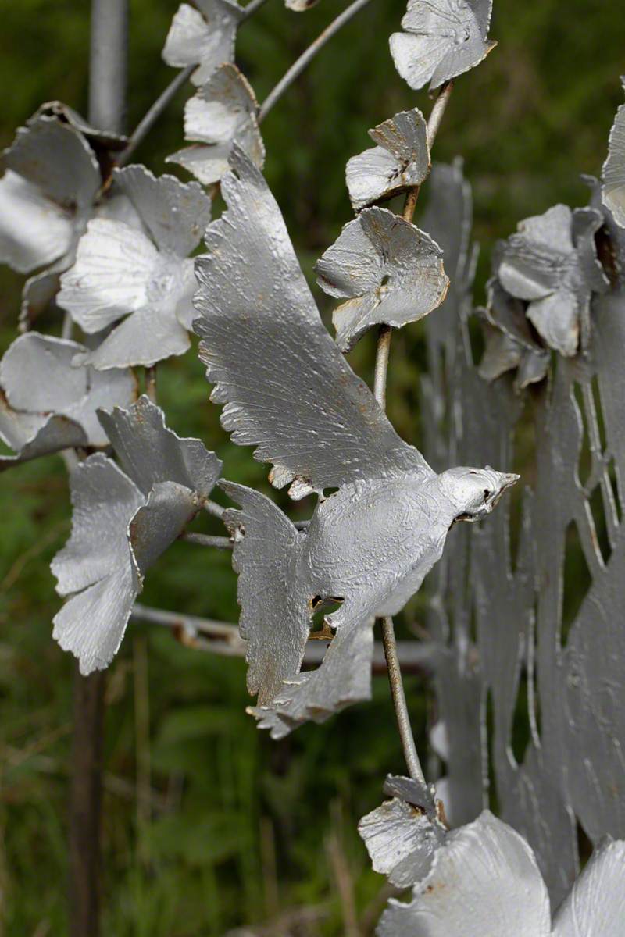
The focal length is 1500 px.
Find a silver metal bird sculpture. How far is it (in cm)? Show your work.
Pixel: (311, 456)
Opposite edges: (241, 151), (362, 695)
Span in the image = sqrt((362 - 241)**2 + (695 - 151)**2) = 557 px
Real span ~ 15.5 cm
Depth = focal length * real span / span in the image = 1500 * 15.5 / 557 = 41.7 cm
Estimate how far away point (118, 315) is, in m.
0.53
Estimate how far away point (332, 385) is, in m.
0.42
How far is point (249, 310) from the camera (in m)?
0.42
